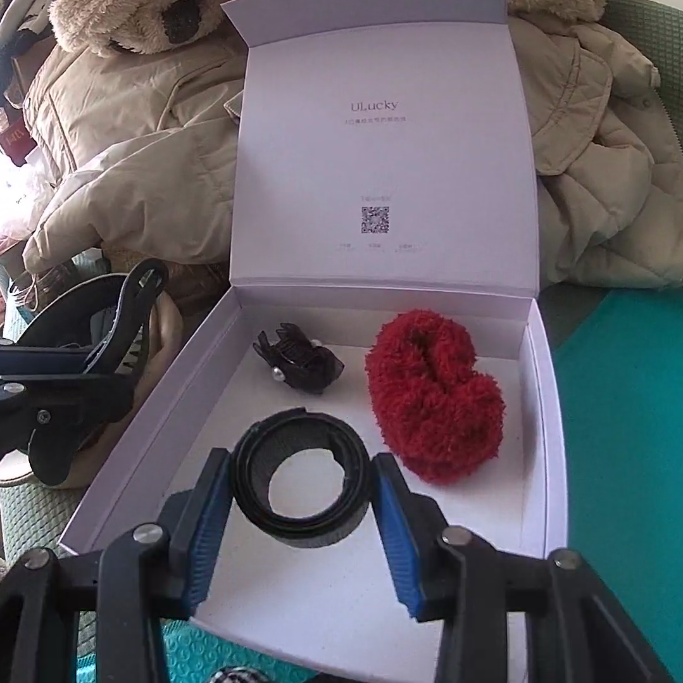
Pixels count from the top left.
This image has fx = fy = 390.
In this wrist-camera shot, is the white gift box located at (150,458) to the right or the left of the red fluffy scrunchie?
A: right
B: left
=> B
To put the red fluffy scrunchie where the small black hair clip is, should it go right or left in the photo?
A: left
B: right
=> A
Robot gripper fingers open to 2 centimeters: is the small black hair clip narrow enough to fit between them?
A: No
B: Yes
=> A
